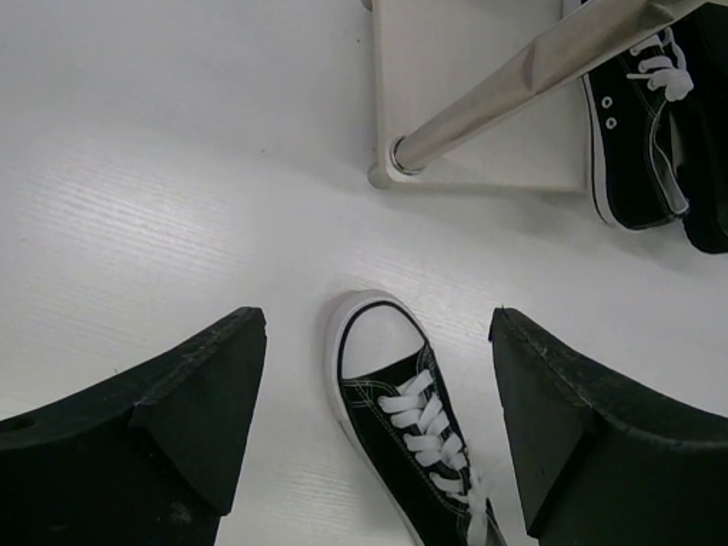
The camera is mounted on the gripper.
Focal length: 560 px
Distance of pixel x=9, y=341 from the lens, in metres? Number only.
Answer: 0.391
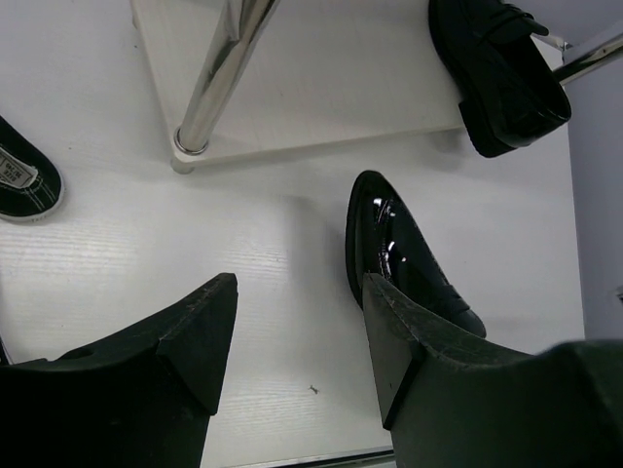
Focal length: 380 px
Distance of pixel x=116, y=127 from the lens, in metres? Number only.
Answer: 0.378
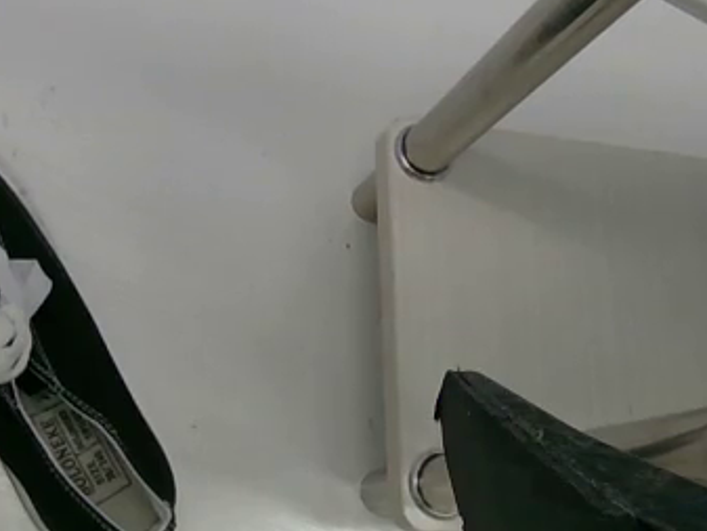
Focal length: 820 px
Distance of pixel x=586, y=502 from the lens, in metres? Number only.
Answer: 0.088
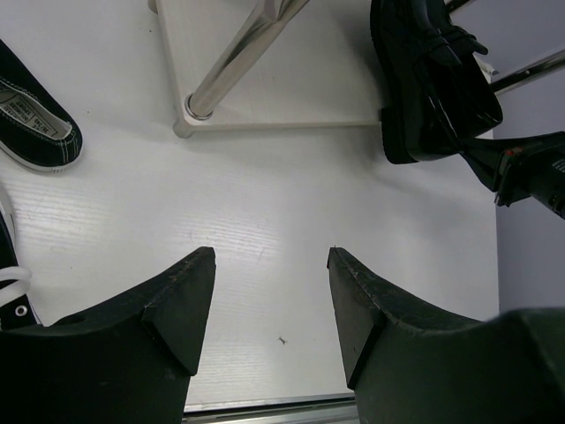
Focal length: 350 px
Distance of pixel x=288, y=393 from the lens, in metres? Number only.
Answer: 0.445
